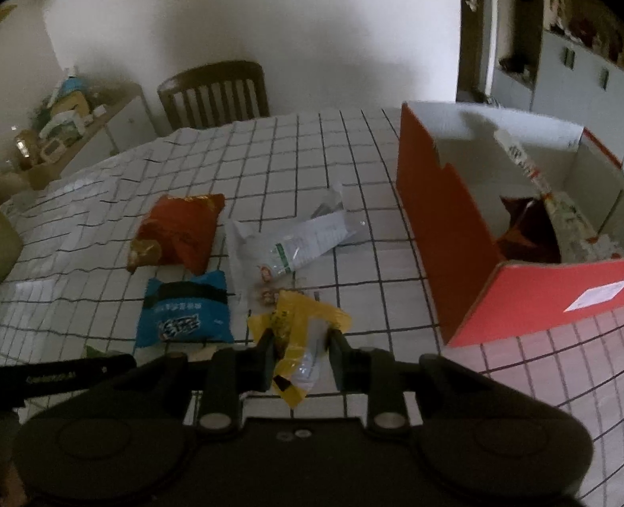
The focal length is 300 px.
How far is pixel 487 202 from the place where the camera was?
30.4 centimetres

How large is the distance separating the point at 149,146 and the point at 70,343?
0.412 meters

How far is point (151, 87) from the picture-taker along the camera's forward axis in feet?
3.052

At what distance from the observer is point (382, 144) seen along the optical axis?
40.6 cm

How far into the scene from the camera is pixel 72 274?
0.305 meters

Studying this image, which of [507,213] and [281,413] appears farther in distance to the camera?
[507,213]

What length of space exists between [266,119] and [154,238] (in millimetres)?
340

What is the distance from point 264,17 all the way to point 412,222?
97.8cm

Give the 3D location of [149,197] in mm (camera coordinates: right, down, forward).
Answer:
(-241, -86, 390)

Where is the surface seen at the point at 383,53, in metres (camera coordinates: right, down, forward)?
(0.271, -0.755, 0.908)

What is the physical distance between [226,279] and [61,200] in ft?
1.651

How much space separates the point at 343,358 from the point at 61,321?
35.4 centimetres

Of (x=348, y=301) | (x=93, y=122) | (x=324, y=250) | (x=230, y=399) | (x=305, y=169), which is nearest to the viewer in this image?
(x=230, y=399)

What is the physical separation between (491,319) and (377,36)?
1093 mm

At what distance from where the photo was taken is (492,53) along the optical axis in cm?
188.8

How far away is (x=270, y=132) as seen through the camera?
1.519 feet

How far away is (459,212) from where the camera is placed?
17.3 cm

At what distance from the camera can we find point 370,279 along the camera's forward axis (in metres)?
0.257

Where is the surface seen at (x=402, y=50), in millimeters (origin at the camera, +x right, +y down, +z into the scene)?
(348, -772, 896)

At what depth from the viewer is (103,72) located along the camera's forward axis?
32.19 inches

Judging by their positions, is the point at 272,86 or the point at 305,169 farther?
the point at 272,86

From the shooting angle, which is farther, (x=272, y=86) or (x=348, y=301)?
(x=272, y=86)

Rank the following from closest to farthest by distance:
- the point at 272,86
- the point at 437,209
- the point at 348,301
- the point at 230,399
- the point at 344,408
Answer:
1. the point at 230,399
2. the point at 344,408
3. the point at 437,209
4. the point at 348,301
5. the point at 272,86
